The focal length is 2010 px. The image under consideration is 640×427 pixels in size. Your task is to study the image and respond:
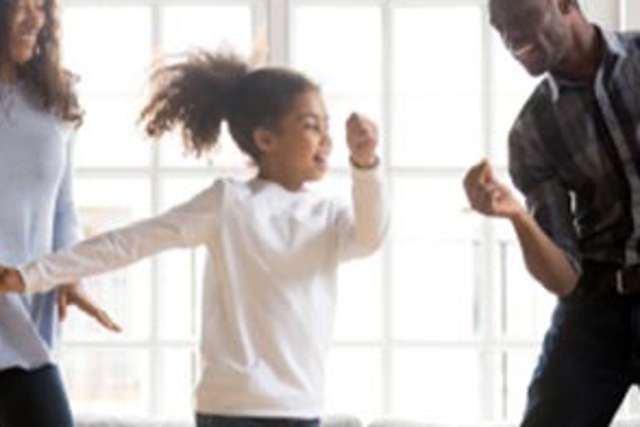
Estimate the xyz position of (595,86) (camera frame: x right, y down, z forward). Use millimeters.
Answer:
(462, -214, 3389)

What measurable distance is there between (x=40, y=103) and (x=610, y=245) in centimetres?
100

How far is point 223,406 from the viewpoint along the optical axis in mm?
3410

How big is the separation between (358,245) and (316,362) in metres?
0.22

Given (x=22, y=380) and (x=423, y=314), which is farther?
(x=423, y=314)

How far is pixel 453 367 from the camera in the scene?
544cm

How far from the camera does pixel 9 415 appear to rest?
329cm

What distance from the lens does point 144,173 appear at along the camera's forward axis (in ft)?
17.9

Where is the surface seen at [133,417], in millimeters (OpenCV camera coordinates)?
(-458, 501, 4934)

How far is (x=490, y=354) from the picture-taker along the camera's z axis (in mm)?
5438

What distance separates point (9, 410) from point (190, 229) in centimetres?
46

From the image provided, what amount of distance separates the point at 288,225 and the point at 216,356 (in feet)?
0.87

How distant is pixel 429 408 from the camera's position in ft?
17.9

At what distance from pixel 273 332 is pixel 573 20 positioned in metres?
0.73

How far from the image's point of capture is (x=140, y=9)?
547 centimetres

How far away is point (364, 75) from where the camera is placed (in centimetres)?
546

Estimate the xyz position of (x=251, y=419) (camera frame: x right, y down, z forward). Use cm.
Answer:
(-12, 35, 341)

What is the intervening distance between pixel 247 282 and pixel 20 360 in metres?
0.43

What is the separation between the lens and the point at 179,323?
17.9 feet

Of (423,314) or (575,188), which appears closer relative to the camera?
(575,188)

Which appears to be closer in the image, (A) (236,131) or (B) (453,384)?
(A) (236,131)
